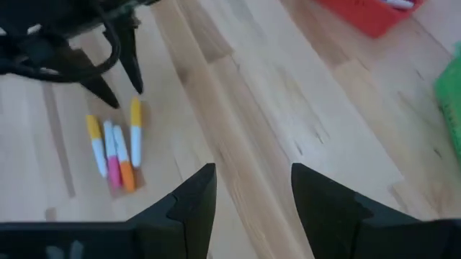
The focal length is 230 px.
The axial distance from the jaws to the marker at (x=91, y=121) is 19.3 centimetres.
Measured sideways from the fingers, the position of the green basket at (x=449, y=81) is 21.5 centimetres right.
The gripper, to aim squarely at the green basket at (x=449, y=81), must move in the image up.
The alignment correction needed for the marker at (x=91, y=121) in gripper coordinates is 19.4 centimetres left and 4.1 centimetres down.
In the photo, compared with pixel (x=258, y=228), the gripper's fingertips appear higher.
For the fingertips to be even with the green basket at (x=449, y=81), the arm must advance 14.7 centimetres.
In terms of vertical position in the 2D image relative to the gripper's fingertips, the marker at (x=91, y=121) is further up.
